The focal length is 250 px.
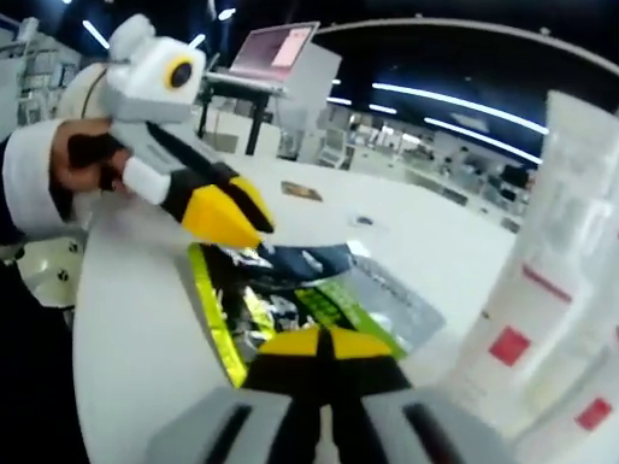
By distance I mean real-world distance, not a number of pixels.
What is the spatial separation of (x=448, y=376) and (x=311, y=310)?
90 millimetres

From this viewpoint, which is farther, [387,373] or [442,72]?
[442,72]

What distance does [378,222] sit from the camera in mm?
379

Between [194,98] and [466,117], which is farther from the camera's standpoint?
[466,117]

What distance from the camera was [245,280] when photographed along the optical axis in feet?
0.514

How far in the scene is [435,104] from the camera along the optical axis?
425.3 centimetres

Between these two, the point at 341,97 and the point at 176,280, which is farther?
the point at 341,97

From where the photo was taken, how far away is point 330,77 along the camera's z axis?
4294 mm

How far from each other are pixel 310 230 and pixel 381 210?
21.9 centimetres

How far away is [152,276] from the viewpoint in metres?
0.139

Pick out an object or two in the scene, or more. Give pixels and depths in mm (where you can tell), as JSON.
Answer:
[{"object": "white sleeve", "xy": [43, 169]}, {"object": "laptop", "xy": [272, 48], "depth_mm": 648}]

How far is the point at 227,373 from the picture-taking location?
0.327 feet

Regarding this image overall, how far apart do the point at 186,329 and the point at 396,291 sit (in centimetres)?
16.3

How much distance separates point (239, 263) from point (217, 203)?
0.045 metres

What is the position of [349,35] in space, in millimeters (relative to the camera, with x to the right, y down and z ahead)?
(663, -3490, 3462)

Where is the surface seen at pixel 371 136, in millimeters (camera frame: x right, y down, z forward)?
(1282, -1987, 4904)

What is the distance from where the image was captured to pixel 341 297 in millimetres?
172

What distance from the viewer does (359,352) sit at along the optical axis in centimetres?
9.0
